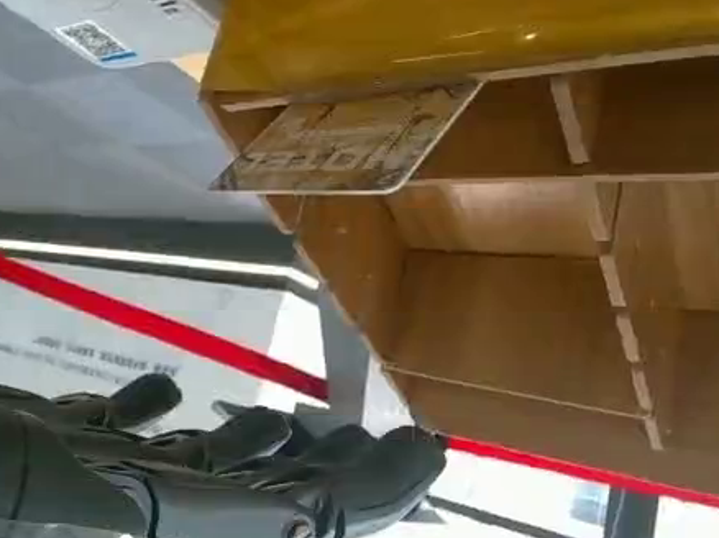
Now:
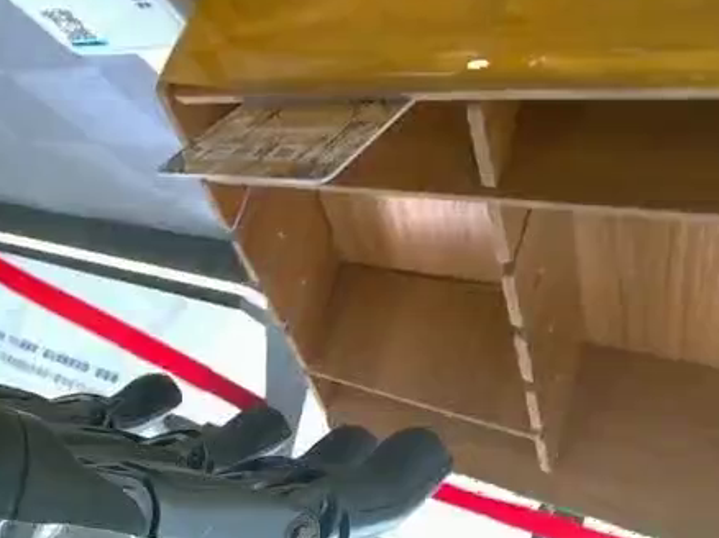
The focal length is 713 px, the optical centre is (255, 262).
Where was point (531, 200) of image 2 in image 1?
[631, 175]
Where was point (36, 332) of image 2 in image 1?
[90, 337]
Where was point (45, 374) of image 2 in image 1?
[104, 376]
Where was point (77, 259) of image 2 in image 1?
[121, 261]
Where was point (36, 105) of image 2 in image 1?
[63, 114]
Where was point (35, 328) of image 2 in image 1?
[88, 334]
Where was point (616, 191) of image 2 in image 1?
out of view
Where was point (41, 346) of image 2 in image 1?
[97, 350]
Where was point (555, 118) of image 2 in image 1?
[645, 79]
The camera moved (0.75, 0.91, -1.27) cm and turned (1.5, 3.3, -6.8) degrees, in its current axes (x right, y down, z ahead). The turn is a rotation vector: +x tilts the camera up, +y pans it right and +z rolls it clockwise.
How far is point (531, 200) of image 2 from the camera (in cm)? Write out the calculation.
Same point in image 1: (631, 175)
Lens distortion: small
With the camera's turn undone = (631, 175) rotated by (-1.5, -3.3, 6.8) degrees = (586, 237)
Parallax in x = 586 − 531 = 55 px
Pixels from centre = 586 − 255 = 331 px
Depth = (focal length × move right − pixels from centre × move ahead) / parallax = (713 × 0.75 − 331 × (-1.27)) / 55 = (534.75 − (-420.37)) / 55 = 955.12 / 55 = 17.4 cm
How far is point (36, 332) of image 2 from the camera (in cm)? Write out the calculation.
Same point in image 1: (90, 337)
Lens distortion: small
With the camera's turn undone = (90, 337) rotated by (-1.5, -3.3, 6.8) degrees = (37, 334)
Parallax in y = 334 − 332 = 2 px, too small to triangulate
Estimated depth ≈ 373.2 cm
